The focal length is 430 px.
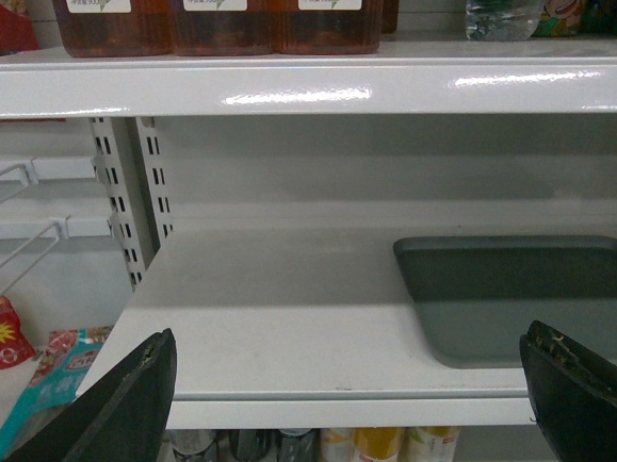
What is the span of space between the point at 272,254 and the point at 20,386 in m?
0.490

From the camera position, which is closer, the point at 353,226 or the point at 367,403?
the point at 367,403

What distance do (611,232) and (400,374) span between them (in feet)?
1.594

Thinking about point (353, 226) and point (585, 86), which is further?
point (353, 226)

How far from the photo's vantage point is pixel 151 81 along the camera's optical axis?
252 millimetres

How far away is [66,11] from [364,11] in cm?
18.9

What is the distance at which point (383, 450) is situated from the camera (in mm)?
547

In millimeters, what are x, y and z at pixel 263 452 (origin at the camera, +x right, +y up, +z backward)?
(-68, -337, -637)

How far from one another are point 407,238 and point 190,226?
13.50 inches

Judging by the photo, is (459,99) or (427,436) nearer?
(459,99)

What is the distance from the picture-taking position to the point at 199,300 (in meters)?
0.534

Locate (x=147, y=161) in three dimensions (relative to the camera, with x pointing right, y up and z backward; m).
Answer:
(-0.241, 0.104, -0.648)

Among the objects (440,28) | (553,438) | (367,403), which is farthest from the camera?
(440,28)

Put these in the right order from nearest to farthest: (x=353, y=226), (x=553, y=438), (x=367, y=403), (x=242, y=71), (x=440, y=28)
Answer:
(x=553, y=438) → (x=242, y=71) → (x=367, y=403) → (x=440, y=28) → (x=353, y=226)

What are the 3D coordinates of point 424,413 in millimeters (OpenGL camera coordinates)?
(107, -170, -391)

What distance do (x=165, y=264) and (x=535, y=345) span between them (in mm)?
574

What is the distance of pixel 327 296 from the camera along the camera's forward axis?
53.6cm

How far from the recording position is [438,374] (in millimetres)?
417

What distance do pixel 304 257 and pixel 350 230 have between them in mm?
103

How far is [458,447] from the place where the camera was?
652mm

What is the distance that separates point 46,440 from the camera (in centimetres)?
6.6

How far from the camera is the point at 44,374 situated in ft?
2.316

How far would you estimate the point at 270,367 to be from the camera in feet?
1.408
